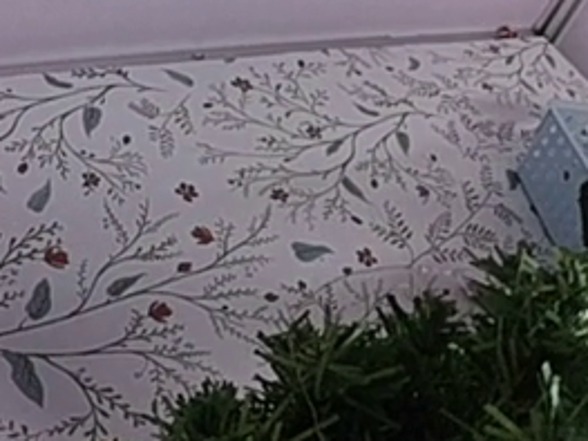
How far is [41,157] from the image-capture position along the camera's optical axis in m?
0.521

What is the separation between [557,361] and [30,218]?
379 millimetres

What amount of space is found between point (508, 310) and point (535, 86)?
27.56 inches

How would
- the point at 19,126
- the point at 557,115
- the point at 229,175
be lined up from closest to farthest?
1. the point at 19,126
2. the point at 229,175
3. the point at 557,115

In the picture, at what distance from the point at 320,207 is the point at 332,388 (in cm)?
38.0

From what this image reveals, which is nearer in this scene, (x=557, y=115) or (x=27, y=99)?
(x=27, y=99)

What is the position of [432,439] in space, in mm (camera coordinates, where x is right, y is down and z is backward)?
(40, 66, -219)

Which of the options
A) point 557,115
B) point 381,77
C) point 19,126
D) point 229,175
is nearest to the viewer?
point 19,126

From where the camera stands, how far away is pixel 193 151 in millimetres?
581

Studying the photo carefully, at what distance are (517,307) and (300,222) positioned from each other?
36.8 centimetres

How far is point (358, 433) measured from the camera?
21.8 centimetres

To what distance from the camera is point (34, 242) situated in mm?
474

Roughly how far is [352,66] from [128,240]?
0.328 meters

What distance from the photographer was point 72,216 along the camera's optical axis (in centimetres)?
49.9

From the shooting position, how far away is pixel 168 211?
53.3cm

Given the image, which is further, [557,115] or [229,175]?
[557,115]

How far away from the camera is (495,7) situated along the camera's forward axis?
0.911 meters

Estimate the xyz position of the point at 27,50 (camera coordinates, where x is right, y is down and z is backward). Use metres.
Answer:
(-0.218, -0.134, -0.585)

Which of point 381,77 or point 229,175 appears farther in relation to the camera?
point 381,77

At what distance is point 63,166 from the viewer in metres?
0.523

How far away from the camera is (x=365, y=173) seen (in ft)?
2.088

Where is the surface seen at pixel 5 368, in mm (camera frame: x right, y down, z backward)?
(-164, 87, -412)

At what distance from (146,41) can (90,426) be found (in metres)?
0.365
